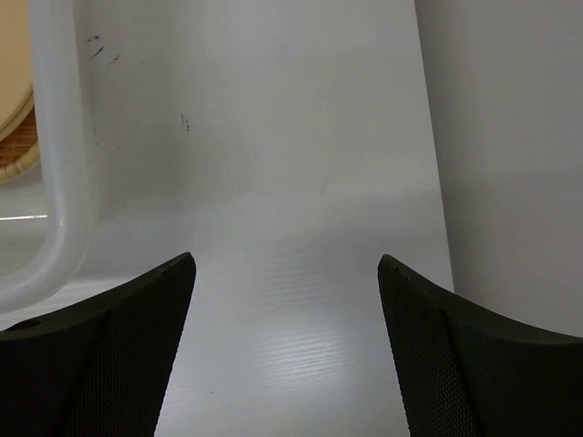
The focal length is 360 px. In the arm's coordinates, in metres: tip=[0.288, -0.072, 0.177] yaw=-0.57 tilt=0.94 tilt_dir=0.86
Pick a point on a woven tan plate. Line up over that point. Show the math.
Woven tan plate: pixel (19, 147)
Going straight down, the gripper lands at: (257, 247)
Offset right in the picture ≈ -0.173 m
Offset up in the picture ≈ 0.072 m
Picture right, in the arm's axes = (cos(yaw), sin(yaw)) = (cos(-0.57), sin(-0.57)) = (0.842, -0.540)
Picture up, in the arm's axes = (-sin(yaw), cos(yaw)) = (0.540, 0.842)
Move = offset right × picture right + offset up × picture up = -0.173 × (0.842, -0.540) + 0.072 × (0.540, 0.842) = (-0.107, 0.154) m
New position = tip + move = (0.288, -0.072) + (-0.107, 0.154) = (0.181, 0.082) m
Distance to move = √((-0.107)² + 0.154²) = 0.188 m
Lined up before moving (within 0.02 m)? 0.188 ≥ 0.02, so no
